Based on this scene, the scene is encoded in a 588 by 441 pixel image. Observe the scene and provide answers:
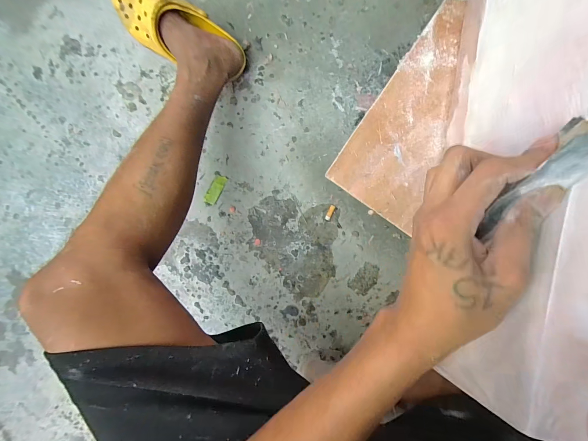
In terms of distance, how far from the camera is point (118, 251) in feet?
1.061

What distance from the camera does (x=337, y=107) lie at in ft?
1.869

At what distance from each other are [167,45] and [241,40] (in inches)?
5.80

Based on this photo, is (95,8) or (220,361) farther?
(95,8)

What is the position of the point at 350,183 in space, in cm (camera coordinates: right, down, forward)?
(6.4, -4.2, 31.8)

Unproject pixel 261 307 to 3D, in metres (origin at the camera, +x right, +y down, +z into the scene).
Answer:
(-0.069, 0.184, 0.592)

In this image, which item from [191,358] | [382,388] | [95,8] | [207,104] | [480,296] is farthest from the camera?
[95,8]

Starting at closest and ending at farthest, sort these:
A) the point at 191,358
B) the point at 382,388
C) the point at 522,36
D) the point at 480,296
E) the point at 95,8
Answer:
1. the point at 480,296
2. the point at 382,388
3. the point at 522,36
4. the point at 191,358
5. the point at 95,8

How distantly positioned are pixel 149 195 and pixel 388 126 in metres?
0.310

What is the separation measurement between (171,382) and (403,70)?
42.1 centimetres

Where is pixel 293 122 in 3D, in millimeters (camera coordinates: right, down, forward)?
(0, -202, 574)

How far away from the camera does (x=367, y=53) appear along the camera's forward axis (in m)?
0.563

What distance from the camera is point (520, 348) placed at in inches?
7.62

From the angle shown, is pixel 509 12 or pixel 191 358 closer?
pixel 509 12

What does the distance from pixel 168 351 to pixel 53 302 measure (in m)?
0.122

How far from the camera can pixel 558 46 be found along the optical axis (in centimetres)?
19.8

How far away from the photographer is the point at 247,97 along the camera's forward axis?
575mm

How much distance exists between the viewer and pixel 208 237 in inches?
23.07

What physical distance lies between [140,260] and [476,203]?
1.127ft

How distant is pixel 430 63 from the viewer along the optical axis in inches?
12.13

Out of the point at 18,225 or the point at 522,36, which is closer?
the point at 522,36

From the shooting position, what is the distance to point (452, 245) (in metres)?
0.171

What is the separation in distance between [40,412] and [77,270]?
567 millimetres
